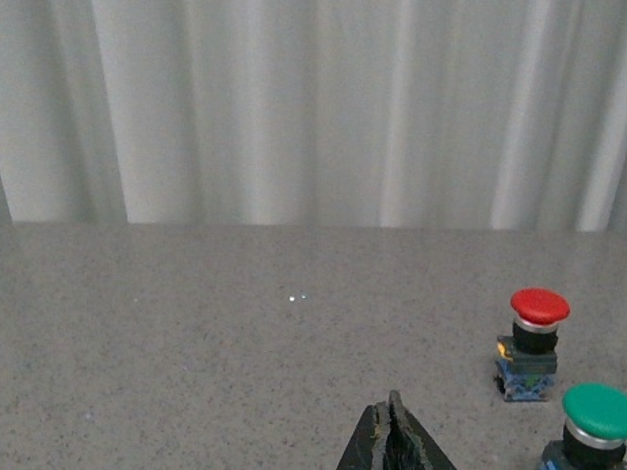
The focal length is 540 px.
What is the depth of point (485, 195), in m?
0.665
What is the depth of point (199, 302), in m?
0.511
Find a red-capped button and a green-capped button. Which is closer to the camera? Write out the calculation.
Red-capped button: pixel (536, 306), depth: about 36.0 cm
Green-capped button: pixel (600, 409), depth: about 27.5 cm
Depths: 27.5 < 36.0
Closer: green-capped button
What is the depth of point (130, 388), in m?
0.400
